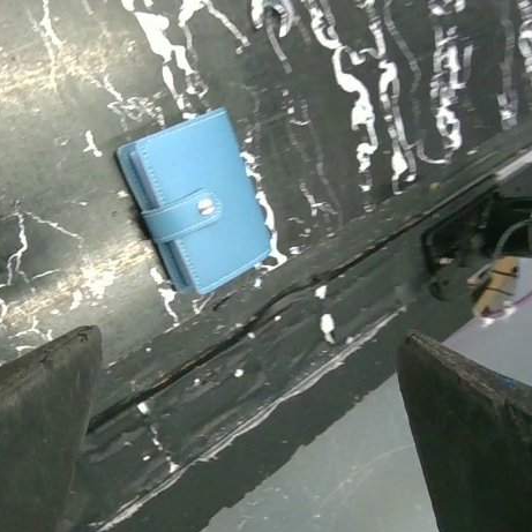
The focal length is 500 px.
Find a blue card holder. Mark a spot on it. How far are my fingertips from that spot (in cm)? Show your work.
Where the fingertips would meet: pixel (247, 341), depth ≈ 14.9 cm
Blue card holder: pixel (194, 193), depth ≈ 31.4 cm
Ahead = object depth − fingertip depth = 31.4 − 14.9 = 16.5 cm
Right of the fingertips ≈ -3.6 cm
Down from the fingertips ≈ -7.3 cm
Straight-line distance = √(ahead² + right² + down²) = √(16.5² + (-3.6)² + (-7.3)²) = 18.4 cm
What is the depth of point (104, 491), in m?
0.337
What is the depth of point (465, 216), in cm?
49.1
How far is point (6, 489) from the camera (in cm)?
9.5
